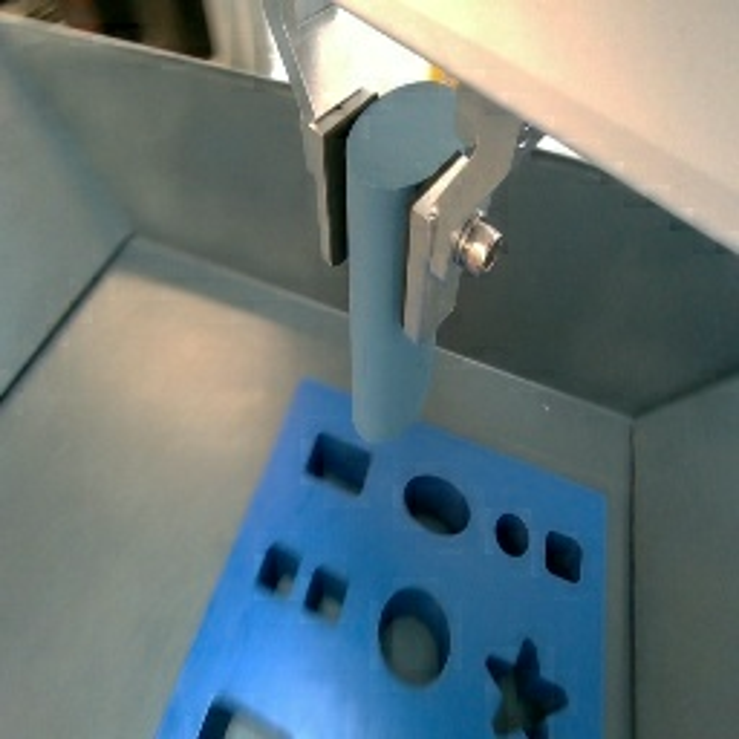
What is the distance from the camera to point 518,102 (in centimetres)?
7.1

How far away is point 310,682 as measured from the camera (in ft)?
0.831

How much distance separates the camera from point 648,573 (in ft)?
1.042

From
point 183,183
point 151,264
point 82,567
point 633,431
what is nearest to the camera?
point 82,567

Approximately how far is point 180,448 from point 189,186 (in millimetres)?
194

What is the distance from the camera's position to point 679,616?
28.9 centimetres

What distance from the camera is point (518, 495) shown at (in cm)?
30.8

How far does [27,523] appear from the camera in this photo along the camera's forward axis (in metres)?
0.346

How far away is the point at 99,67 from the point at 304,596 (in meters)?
0.386

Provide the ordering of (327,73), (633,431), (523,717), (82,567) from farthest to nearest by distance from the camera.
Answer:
1. (633,431)
2. (82,567)
3. (523,717)
4. (327,73)

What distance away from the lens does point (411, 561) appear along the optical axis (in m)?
0.286

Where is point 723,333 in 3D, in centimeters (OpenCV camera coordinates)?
(26.4, -2.0, 32.5)

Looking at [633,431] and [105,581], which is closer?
[105,581]

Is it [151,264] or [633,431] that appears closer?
[633,431]

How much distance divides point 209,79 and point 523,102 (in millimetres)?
365

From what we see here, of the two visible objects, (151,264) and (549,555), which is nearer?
(549,555)

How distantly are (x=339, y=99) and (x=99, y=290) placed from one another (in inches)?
16.83

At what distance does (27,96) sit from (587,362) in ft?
1.807

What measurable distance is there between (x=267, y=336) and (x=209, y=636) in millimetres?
224

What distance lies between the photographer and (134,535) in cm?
34.3

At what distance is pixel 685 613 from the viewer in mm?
288

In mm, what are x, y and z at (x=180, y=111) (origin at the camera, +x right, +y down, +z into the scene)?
(-159, -171, 394)

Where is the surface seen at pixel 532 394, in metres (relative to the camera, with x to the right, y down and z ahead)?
(0.155, 0.017, 0.408)
